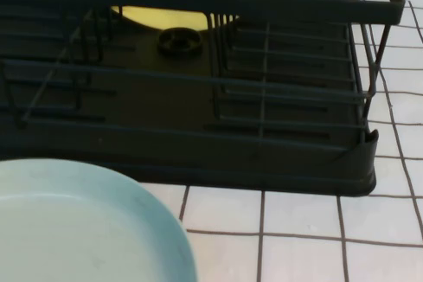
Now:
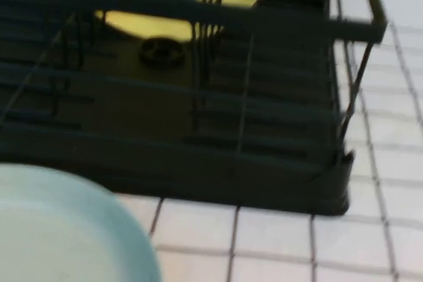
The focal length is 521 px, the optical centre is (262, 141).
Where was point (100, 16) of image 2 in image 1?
[117, 11]
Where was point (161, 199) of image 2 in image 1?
[187, 186]
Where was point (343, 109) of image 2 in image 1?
[364, 89]
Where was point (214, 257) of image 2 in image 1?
[245, 236]
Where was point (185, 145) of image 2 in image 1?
[208, 132]
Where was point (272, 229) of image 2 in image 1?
[300, 210]
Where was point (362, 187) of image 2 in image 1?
[388, 165]
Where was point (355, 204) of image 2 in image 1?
[381, 182]
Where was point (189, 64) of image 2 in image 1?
[207, 53]
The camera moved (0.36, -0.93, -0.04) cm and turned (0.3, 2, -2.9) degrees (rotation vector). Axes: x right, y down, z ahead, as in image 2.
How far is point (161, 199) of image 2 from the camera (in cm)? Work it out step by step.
Match in image 1: (187, 186)
Lens distortion: small
With the camera's turn undone = (187, 186) rotated by (-0.3, -2, 2.9) degrees = (166, 185)
Shift in y = 185 - 199 = -14 px
Pixels from centre = 185 - 141 = 44 px
Depth = (focal length * move down - pixels from centre * move ahead) / shift = (521 * (-0.93) - 44 * (-0.04)) / (-14) = (-484.53 - (-1.76)) / (-14) = -482.77 / (-14) = 34.5 cm
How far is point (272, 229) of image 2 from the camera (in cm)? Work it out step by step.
Match in image 1: (300, 210)
Lens distortion: small
With the camera's turn undone = (300, 210) rotated by (-0.3, -2, 2.9) degrees = (278, 214)
Shift in y = 214 - 229 = -15 px
Pixels from centre = 214 - 141 = 73 px
Depth = (focal length * move down - pixels from centre * move ahead) / shift = (521 * (-0.93) - 73 * (-0.04)) / (-15) = (-484.53 - (-2.92)) / (-15) = -481.61 / (-15) = 32.1 cm
